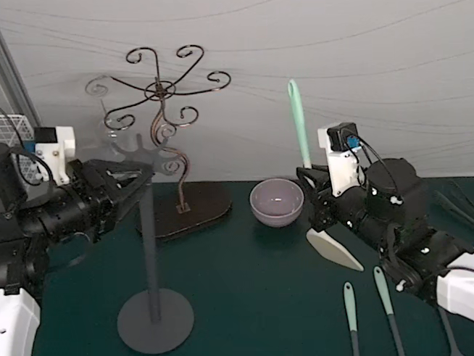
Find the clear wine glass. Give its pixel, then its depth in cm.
(98, 86), 93.7 cm
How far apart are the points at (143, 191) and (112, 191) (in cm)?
7.6
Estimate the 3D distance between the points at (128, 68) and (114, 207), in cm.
48.0
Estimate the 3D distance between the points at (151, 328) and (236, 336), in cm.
16.0
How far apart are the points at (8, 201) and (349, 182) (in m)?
0.406
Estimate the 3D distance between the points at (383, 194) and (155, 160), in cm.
30.3
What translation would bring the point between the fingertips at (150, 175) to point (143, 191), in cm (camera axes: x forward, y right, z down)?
0.1, -0.9, 2.0
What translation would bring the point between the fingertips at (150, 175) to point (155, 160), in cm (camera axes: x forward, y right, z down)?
0.9, 0.4, -2.1
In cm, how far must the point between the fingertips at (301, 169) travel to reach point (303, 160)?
2.4
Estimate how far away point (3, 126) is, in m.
0.591
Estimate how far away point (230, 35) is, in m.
0.973
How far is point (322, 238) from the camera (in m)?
0.817
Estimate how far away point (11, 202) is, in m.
0.546
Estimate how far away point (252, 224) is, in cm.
115.5
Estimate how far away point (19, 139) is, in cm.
61.3
